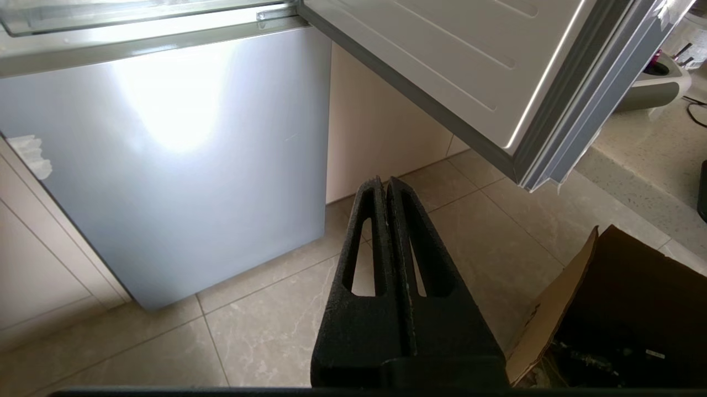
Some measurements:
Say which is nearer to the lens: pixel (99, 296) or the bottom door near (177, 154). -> the bottom door near (177, 154)
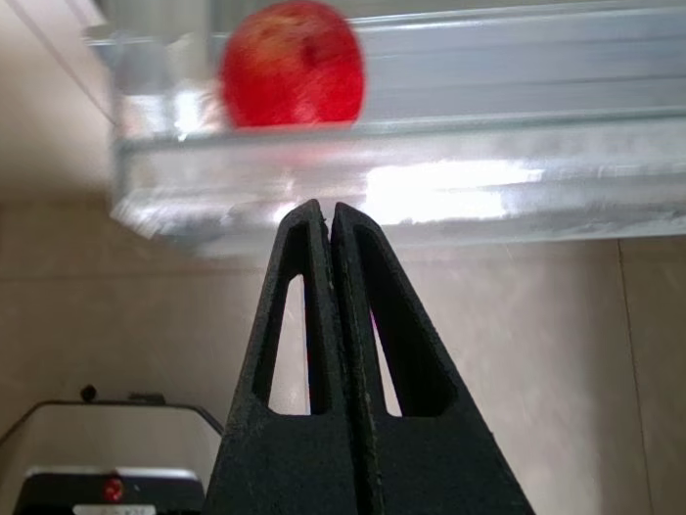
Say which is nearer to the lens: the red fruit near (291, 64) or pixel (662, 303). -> the red fruit near (291, 64)
